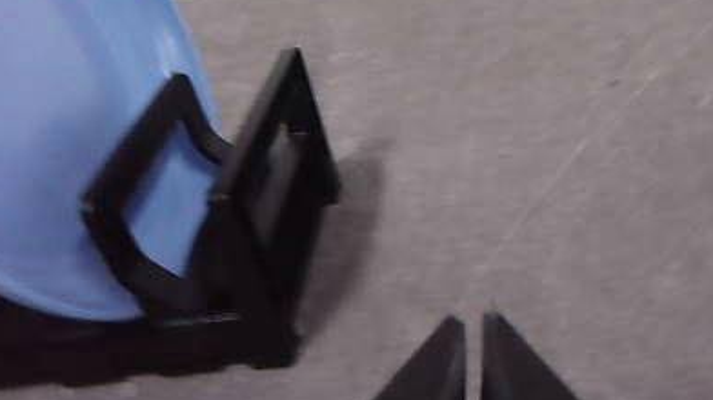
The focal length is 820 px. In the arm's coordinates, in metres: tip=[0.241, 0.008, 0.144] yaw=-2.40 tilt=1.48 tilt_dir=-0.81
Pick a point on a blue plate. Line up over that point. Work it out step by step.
Blue plate: pixel (10, 60)
Going straight down, the gripper lands: below the image
Offset right in the image ≈ -0.179 m
Offset up in the image ≈ 0.201 m
Image right, in the arm's axes = (cos(yaw), sin(yaw)) = (cos(-2.40), sin(-2.40)) = (-0.737, -0.675)
Image up, in the arm's axes = (-sin(yaw), cos(yaw)) = (0.675, -0.737)
Move = offset right × image right + offset up × image up = -0.179 × (-0.737, -0.675) + 0.201 × (0.675, -0.737) = (0.268, -0.027) m
Target = tip + move = (0.241, 0.008) + (0.268, -0.027) = (0.509, -0.019) m
Length of the move = √(0.268² + (-0.027)²) = 0.269 m
Lined up before moving (within 0.02 m)? 0.269 ≥ 0.02, so no
